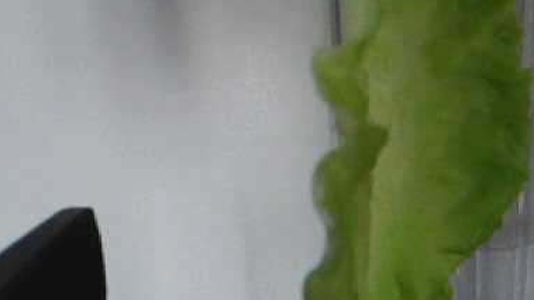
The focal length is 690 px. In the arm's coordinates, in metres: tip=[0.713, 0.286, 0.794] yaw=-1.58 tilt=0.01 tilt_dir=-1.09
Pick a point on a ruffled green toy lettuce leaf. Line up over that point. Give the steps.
Ruffled green toy lettuce leaf: pixel (427, 172)
Spot straight below the gripper: (327, 108)
Error right in the image ≈ 0.024 m
Error up in the image ≈ -0.010 m
Image right, in the arm's axes = (cos(yaw), sin(yaw)) = (cos(-1.58), sin(-1.58)) = (-0.009, -1.000)
Image up, in the arm's axes = (-sin(yaw), cos(yaw)) = (1.000, -0.009)
Move = error right × image right + error up × image up = 0.024 × (-0.009, -1.000) + (-0.010) × (1.000, -0.009) = (-0.010, -0.024) m
New position = tip + move = (0.713, 0.286) + (-0.010, -0.024) = (0.703, 0.262) m
Length of the move = √((-0.010)² + (-0.024)²) = 0.026 m
Lined up already (within 0.02 m)? 0.026 ≥ 0.02, so no
